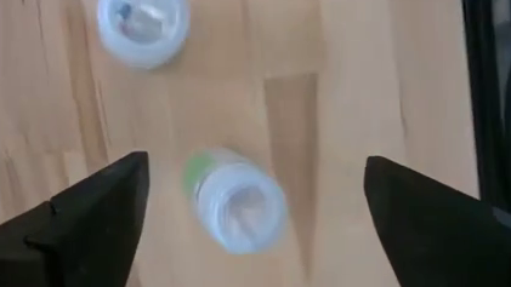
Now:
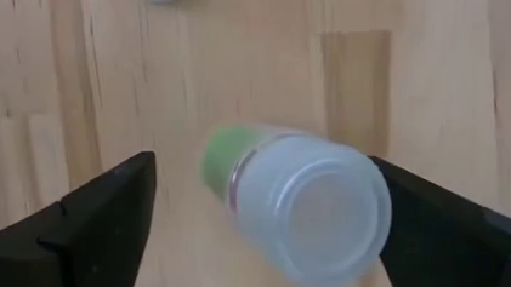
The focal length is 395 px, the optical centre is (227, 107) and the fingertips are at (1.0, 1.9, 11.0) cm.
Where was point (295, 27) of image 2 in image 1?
[244, 76]
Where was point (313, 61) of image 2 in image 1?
[259, 99]
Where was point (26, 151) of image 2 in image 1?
[62, 176]
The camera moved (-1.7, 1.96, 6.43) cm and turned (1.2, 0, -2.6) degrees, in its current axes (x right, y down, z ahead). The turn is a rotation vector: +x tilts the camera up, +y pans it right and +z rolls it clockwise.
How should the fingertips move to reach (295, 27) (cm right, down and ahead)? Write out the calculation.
Same point in image 1: (244, 76)
Lens distortion: small
Corrected for the turn = (244, 76) rotated by (-1.2, 0, 2.6) degrees = (245, 85)
Disparity in y = 85 - 27 = 58 px
Pixels from centre = 85 - 107 = -22 px
Depth = (focal length * move down - pixels from centre * move ahead) / disparity = (395 * 1.96 - (-22) * 6.43) / 58 = (774.2 - (-141.46)) / 58 = 915.66 / 58 = 15.8 cm
Right of the camera = (x - centre x) * depth / focal length = (295 - 227) * 15.8 / 395 = 2.7 cm
Down from the camera = (y - centre y) * depth / focal length = (27 - 107) * 15.8 / 395 = -3.2 cm
Offset = (right, down, depth) - fingertips = (2.7, -3.2, 15.8) - (1.0, 1.9, 11.0) = (1.7, -5.1, 4.8) cm
If I closed now, would that point be between the fingertips? no
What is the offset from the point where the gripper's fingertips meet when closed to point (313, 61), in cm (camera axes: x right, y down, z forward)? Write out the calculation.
Same point in image 1: (259, 99)
Lens distortion: small
Corrected for the turn = (259, 99) rotated by (-1.2, 0, 2.6) degrees = (259, 109)
Disparity in x = 259 - 313 = -54 px
Pixels from centre = 259 - 227 = 32 px
Depth = (focal length * move right - pixels from centre * move ahead) / disparity = (395 * (-1.7) - 32 * 6.43) / (-54) = (-671.5 - 205.76) / (-54) = -877.26 / (-54) = 16.2 cm
Right of the camera = (x - centre x) * depth / focal length = (313 - 227) * 16.2 / 395 = 3.5 cm
Down from the camera = (y - centre y) * depth / focal length = (61 - 107) * 16.2 / 395 = -1.9 cm
Offset = (right, down, depth) - fingertips = (3.5, -1.9, 16.2) - (1.0, 1.9, 11.0) = (2.5, -3.8, 5.2) cm
If I closed now, would that point be between the fingertips? no
